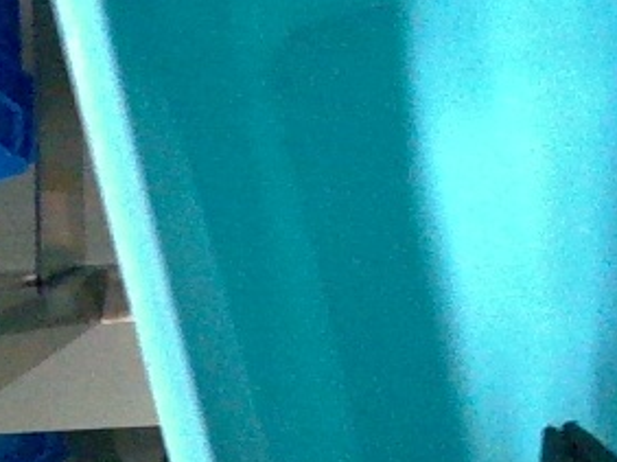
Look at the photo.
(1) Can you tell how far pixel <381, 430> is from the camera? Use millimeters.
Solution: ~168 millimeters
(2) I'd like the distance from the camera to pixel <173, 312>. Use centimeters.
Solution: ~8.0 centimeters
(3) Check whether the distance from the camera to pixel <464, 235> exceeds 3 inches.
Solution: yes
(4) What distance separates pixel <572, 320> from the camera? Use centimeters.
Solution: ~16.8 centimeters
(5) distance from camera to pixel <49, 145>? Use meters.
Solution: ~0.576 meters
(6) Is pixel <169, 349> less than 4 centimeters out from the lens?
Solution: no
